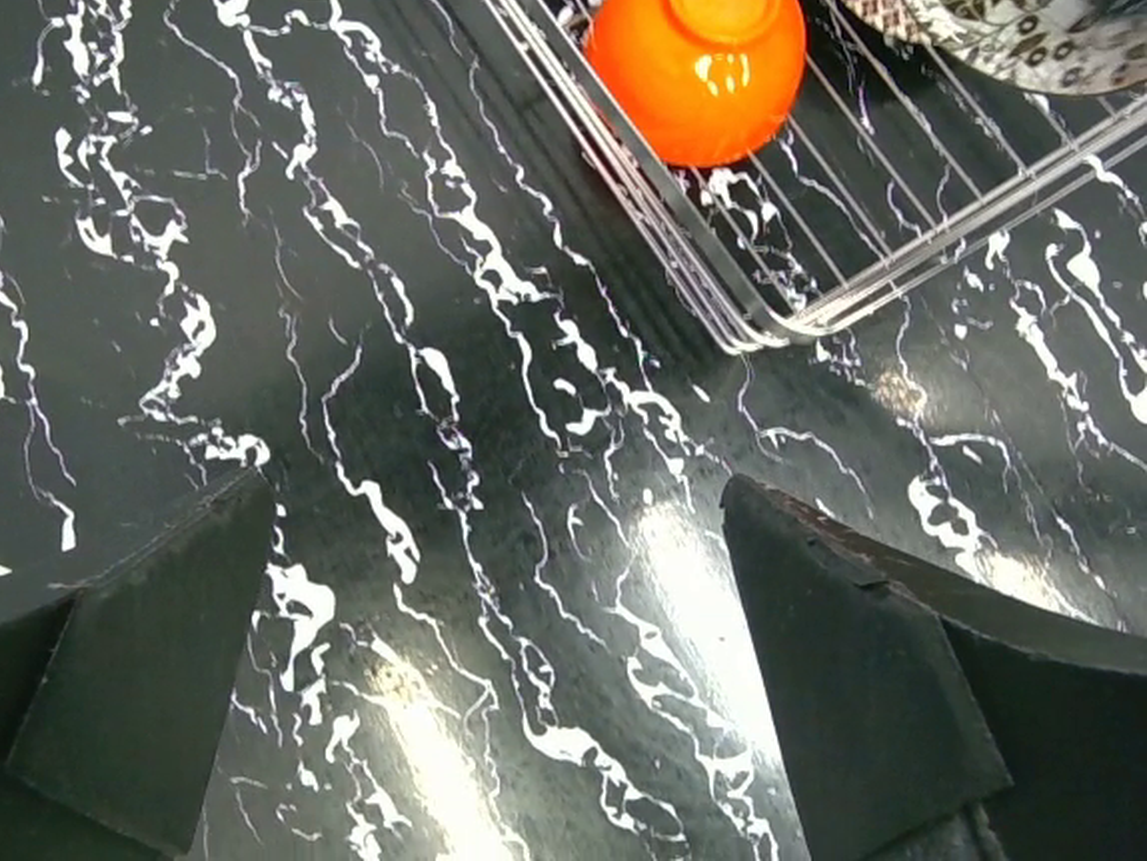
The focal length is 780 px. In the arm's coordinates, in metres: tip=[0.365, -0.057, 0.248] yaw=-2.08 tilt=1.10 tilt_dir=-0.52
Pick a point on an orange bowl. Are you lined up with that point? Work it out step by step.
Orange bowl: pixel (696, 40)
Where the gripper would land if lowered straight down: (498, 543)
Gap right in the picture: about 0.085 m
Gap up in the picture: about 0.215 m
Picture right, in the arm's axes = (cos(yaw), sin(yaw)) = (cos(-2.08), sin(-2.08)) = (-0.487, -0.873)
Picture up, in the arm's axes = (-sin(yaw), cos(yaw)) = (0.873, -0.487)
Move = gap right * picture right + gap up * picture up = 0.085 * (-0.487, -0.873) + 0.215 * (0.873, -0.487) = (0.146, -0.179) m
New position = tip + move = (0.365, -0.057) + (0.146, -0.179) = (0.511, -0.236) m
Distance to move = sqrt(0.146^2 + (-0.179)^2) = 0.231 m
Lined up (within 0.02 m)? 0.231 >= 0.02, so no
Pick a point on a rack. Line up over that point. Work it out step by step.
Rack: pixel (904, 156)
Where the gripper would land if lowered straight down: (498, 543)
Gap right in the picture: about 0.221 m
Gap up in the picture: about 0.209 m
Picture right, in the arm's axes = (cos(yaw), sin(yaw)) = (cos(-2.08), sin(-2.08)) = (-0.487, -0.873)
Picture up, in the arm's axes = (-sin(yaw), cos(yaw)) = (0.873, -0.487)
Move = gap right * picture right + gap up * picture up = 0.221 * (-0.487, -0.873) + 0.209 * (0.873, -0.487) = (0.075, -0.295) m
New position = tip + move = (0.365, -0.057) + (0.075, -0.295) = (0.440, -0.352) m
Distance to move = sqrt(0.075^2 + (-0.295)^2) = 0.304 m
Lined up before the move (within 0.02 m)? 0.304 >= 0.02, so no
